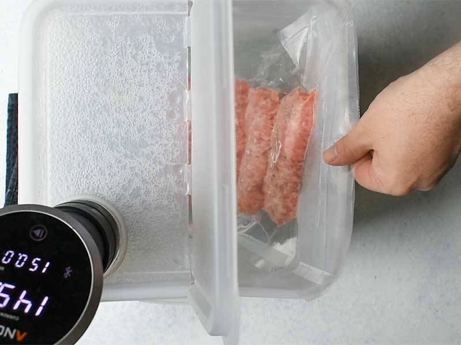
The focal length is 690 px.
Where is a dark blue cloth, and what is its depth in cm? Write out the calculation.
Position in the image: (11, 152)
Endpoints: (11, 204), (12, 94)
Span in pixels = sqrt((12 - 11)^2 + (204 - 94)^2) = 110 px
Real span: about 10.9 cm
Depth = focal length * real span / span in pixels = 690 * 10.9 / 110 = 68.4 cm
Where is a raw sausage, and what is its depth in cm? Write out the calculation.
Position in the image: (287, 156)
Endpoints: (277, 223), (299, 88)
Span in pixels = sqrt((299 - 277)^2 + (223 - 88)^2) = 137 px
Real span: about 12.6 cm
Depth = focal length * real span / span in pixels = 690 * 12.6 / 137 = 63.5 cm
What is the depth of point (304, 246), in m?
0.64
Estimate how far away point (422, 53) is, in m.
0.69
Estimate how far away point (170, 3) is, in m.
0.60
